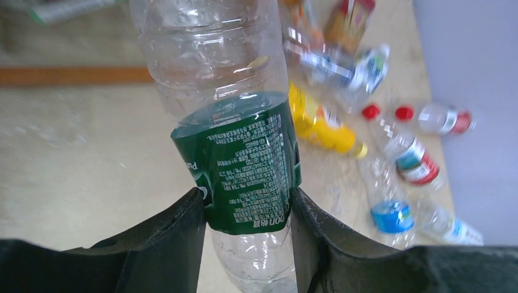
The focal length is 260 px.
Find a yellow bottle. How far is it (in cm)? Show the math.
Location: (321, 128)
Opposite edges: (310, 141), (331, 113)
Size in pixels = √((331 − 310)² + (141 − 113)²) = 35 px
Physical size ≈ 5.5 cm
Distance = focal length × physical size ÷ size in pixels = 260 × 5.5 ÷ 35 = 40.9 cm
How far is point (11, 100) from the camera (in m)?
0.30
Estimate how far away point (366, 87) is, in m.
0.46
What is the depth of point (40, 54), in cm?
31.8
